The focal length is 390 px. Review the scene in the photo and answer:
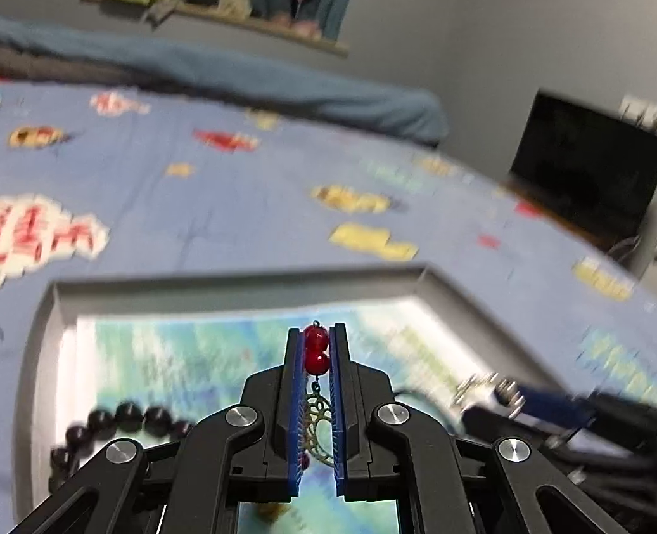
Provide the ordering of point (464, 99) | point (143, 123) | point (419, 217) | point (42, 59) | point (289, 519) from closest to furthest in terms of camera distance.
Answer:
1. point (289, 519)
2. point (419, 217)
3. point (143, 123)
4. point (42, 59)
5. point (464, 99)

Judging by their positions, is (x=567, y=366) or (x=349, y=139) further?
(x=349, y=139)

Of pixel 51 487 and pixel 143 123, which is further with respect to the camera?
pixel 143 123

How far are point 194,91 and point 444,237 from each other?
80.5 centimetres

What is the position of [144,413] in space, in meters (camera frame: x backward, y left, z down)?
(-0.174, 0.093, 0.076)

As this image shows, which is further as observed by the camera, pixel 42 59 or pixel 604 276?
pixel 42 59

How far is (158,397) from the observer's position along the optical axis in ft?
0.611

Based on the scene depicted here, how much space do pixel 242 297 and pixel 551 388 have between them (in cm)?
22.1

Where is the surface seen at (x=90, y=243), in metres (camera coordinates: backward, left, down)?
(-0.280, 0.197, -0.017)

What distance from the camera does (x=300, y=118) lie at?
1.076 meters

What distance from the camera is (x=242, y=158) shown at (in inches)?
23.80

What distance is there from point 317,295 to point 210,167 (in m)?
0.331

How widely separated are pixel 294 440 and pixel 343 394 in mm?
17

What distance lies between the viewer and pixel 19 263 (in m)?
0.225

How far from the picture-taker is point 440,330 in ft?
1.011

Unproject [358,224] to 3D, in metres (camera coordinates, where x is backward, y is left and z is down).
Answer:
(-0.481, -0.037, -0.053)

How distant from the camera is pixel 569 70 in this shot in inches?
58.16

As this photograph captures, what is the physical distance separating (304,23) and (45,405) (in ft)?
8.385

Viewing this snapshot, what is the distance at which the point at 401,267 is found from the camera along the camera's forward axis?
1.049ft

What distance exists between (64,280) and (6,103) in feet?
2.125

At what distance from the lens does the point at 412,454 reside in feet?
0.224

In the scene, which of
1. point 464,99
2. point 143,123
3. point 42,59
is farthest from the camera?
point 464,99

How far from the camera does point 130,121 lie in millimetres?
618
